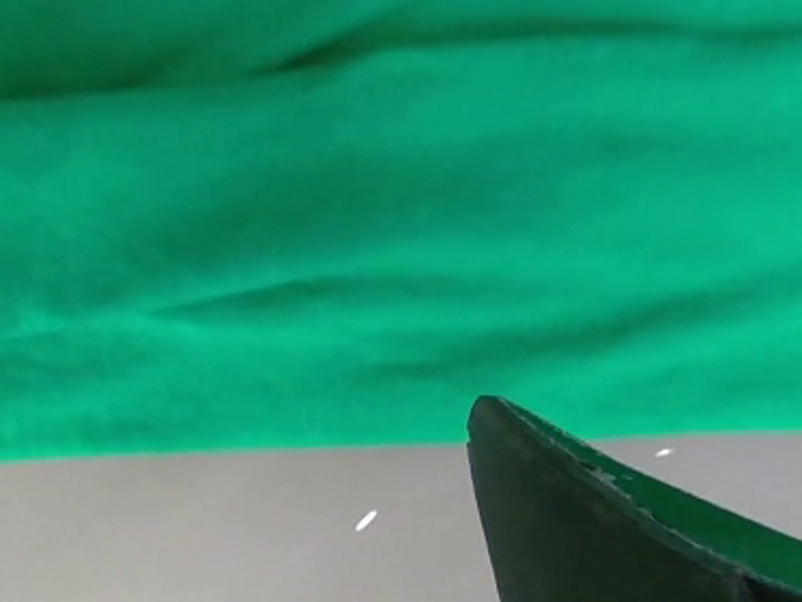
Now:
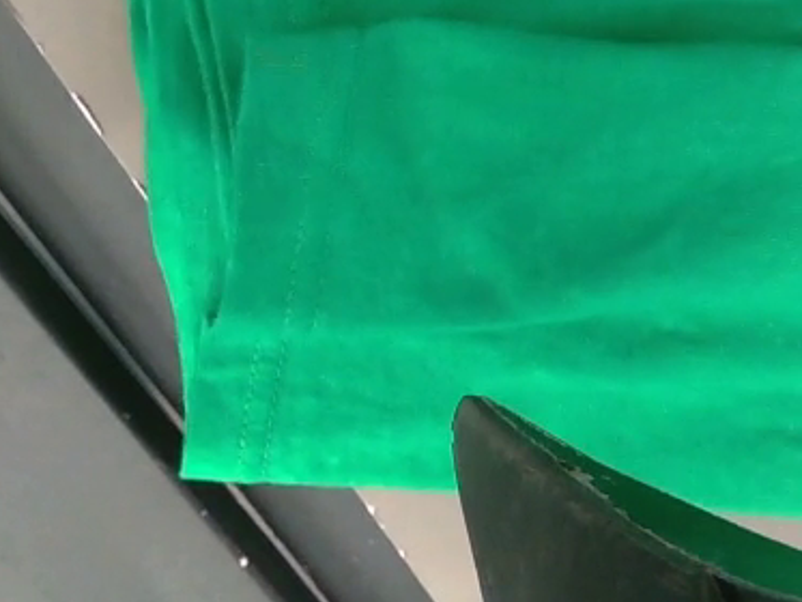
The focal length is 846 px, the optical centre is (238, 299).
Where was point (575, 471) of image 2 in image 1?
on the gripper
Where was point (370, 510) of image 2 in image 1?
out of view
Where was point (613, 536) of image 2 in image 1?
on the gripper
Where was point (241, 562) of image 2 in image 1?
out of view
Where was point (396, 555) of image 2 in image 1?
out of view
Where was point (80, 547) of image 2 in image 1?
out of view
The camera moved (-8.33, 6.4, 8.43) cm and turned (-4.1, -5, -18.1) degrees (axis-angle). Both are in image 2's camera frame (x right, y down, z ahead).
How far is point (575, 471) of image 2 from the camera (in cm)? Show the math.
In image 1: it moves with the camera, so can't triangulate
Estimated depth ≈ 10.7 cm
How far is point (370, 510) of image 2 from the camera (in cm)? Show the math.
In image 1: out of view, so can't triangulate
Estimated depth ≈ 22.2 cm
